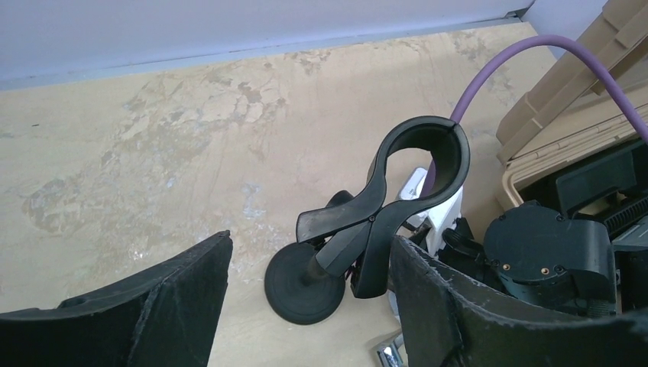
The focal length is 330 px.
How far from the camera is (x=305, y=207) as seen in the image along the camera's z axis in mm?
496

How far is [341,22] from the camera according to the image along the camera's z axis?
0.632 meters

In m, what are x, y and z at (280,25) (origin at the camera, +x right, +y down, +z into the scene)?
(-0.089, -0.290, 0.590)

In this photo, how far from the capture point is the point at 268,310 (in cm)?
42.9

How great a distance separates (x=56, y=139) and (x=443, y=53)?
2.316 ft

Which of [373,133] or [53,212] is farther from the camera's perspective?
[373,133]

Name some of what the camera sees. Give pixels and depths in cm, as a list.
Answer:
- clip (419, 128): 16.4 cm

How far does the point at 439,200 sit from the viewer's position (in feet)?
0.512

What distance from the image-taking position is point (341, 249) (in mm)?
155

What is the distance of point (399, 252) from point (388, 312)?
14.42 inches

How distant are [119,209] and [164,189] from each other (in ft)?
0.204

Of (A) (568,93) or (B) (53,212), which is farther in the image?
(B) (53,212)

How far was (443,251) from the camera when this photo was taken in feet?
1.022

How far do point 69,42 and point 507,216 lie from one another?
621mm

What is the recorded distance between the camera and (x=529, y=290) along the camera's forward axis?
0.217m

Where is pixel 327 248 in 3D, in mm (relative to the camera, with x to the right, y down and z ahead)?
(-1, 29, 155)

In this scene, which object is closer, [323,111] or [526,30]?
[323,111]

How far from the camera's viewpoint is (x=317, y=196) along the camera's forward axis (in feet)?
1.662
